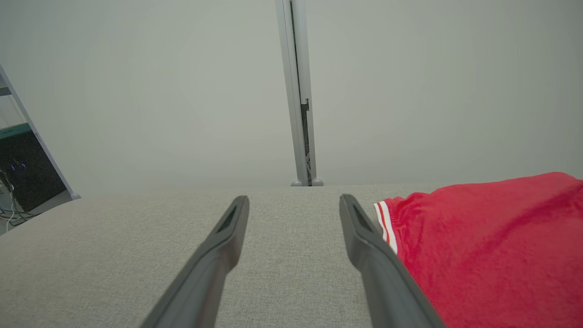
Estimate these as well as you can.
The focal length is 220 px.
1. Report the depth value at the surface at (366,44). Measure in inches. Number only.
22.9
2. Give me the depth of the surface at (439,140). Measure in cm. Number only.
65.0
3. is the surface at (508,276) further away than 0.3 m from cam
No
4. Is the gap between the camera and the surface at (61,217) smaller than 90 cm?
Yes
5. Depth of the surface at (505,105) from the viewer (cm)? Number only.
57.6
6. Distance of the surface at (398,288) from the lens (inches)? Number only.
2.4
